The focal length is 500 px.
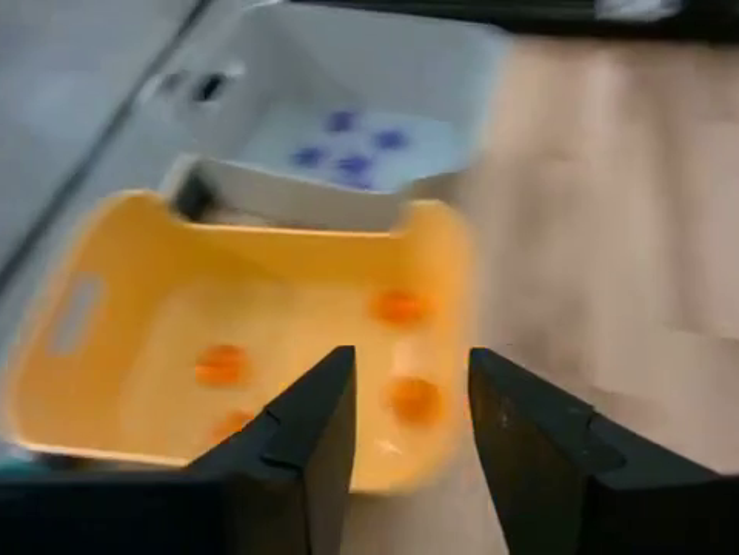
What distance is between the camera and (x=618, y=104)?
392 millimetres

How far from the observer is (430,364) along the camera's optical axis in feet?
0.94

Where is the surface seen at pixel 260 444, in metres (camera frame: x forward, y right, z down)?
(0.064, -0.014, 0.022)

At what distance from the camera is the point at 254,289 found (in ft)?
1.06

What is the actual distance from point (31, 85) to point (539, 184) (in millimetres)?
2188

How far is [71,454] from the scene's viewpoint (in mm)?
198

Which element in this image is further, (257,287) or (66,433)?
(257,287)

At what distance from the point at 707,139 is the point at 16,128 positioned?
82.70 inches

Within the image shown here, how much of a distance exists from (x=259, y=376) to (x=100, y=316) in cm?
9.3

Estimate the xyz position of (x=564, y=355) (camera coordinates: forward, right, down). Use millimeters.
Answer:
(287, 112, 45)

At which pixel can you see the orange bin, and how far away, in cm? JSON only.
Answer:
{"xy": [242, 355], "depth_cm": 30.0}

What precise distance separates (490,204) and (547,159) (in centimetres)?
6.1

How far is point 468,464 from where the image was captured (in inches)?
10.21

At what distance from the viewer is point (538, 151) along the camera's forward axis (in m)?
0.37

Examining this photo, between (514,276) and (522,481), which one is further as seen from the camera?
(514,276)

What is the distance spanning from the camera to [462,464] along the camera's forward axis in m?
0.26

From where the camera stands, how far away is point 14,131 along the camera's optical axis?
1751mm

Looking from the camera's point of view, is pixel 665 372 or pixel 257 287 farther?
pixel 257 287
